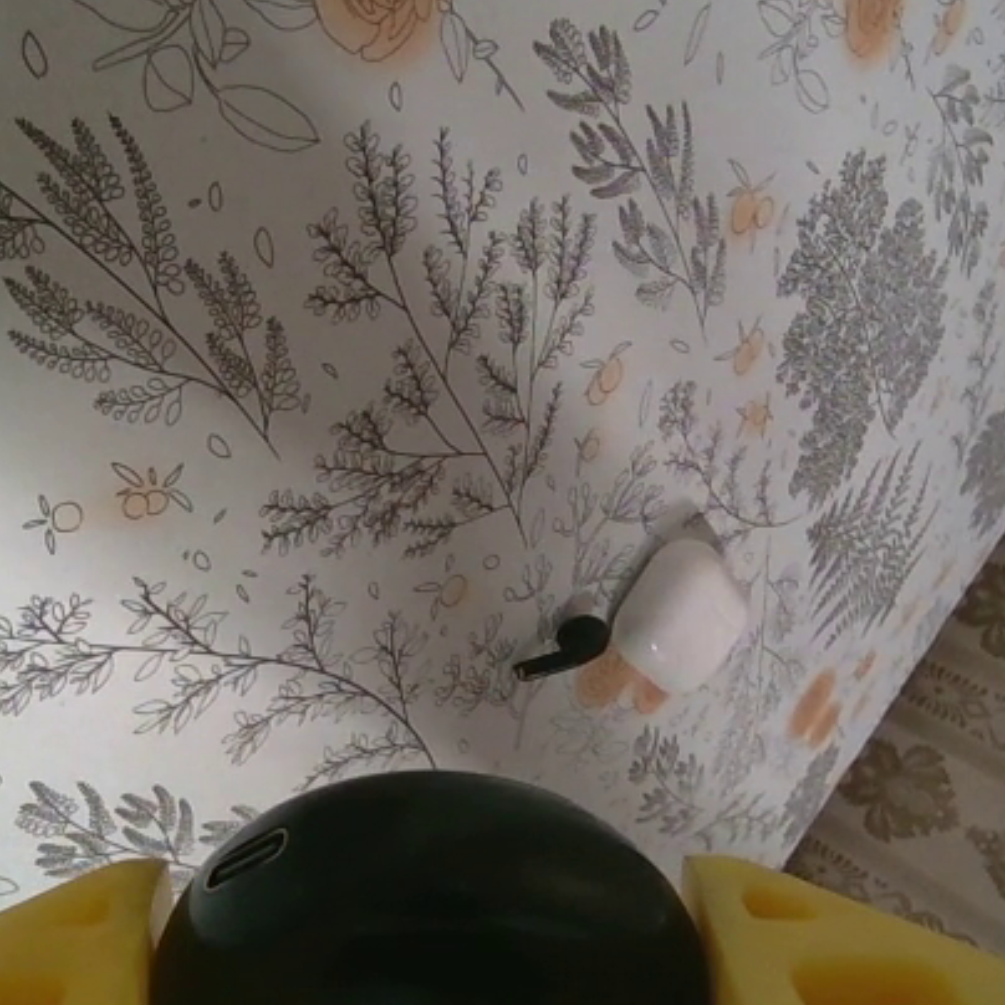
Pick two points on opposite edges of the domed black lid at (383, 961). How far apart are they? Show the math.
True span ~ 4.5 cm
Opposite edges: (155, 961), (705, 961)
Span in pixels = 705 - 155 = 550 px
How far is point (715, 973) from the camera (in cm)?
7.6
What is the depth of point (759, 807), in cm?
50.5
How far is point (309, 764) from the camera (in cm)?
24.0
